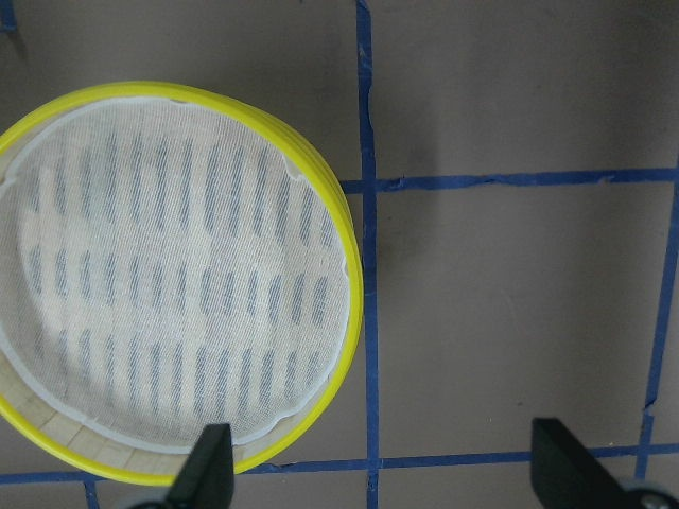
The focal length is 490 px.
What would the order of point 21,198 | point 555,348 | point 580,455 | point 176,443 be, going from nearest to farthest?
point 580,455 < point 21,198 < point 176,443 < point 555,348

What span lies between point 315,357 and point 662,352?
0.299m

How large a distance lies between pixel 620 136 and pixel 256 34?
0.885 ft

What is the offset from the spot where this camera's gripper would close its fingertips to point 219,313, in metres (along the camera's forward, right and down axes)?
(0.141, -0.087, -0.022)

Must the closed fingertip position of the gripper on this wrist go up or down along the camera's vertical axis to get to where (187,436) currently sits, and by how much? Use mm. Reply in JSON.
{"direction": "down", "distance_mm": 56}

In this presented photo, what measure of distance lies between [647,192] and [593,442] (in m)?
0.216

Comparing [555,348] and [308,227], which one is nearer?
[308,227]

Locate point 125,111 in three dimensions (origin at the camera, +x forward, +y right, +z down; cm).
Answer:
(26.0, -11.4, -7.5)

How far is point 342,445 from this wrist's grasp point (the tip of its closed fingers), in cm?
27.9

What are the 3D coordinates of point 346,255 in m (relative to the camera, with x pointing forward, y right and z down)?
(0.265, 0.002, 0.000)

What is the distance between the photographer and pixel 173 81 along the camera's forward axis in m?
0.343

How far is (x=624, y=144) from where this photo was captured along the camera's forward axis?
14.17 inches

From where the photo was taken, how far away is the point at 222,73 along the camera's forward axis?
342 millimetres

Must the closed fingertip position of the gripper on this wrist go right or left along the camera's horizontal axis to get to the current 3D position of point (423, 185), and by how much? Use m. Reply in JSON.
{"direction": "right", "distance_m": 0.049}

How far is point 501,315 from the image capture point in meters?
0.392

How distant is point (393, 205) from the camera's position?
367mm

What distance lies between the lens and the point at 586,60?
0.345 m

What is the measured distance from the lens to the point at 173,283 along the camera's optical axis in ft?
0.977

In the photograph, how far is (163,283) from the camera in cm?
29.8

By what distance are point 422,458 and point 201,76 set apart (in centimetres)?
35.1

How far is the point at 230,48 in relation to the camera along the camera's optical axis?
1.109 feet

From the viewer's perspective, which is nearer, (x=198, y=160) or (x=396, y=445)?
(x=198, y=160)

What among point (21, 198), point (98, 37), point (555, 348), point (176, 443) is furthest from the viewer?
point (555, 348)

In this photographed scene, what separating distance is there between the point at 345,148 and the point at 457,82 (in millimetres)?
91

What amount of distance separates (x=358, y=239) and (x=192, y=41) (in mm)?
180

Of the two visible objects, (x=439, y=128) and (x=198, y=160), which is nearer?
(x=198, y=160)

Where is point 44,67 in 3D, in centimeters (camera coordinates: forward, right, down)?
(33.9, -20.5, -12.9)
